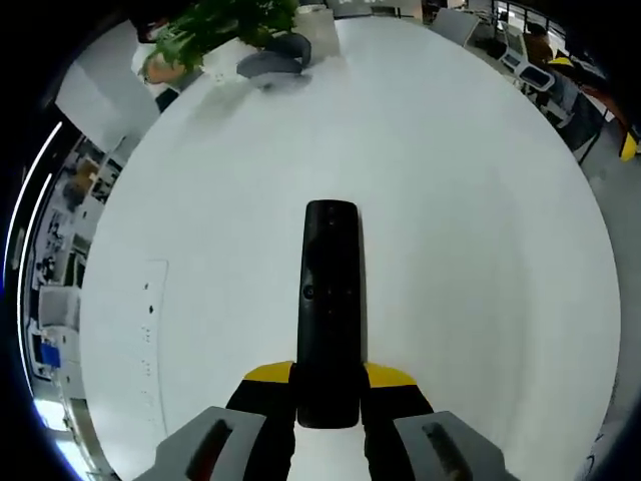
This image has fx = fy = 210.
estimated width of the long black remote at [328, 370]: 36 mm
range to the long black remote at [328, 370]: 105 mm
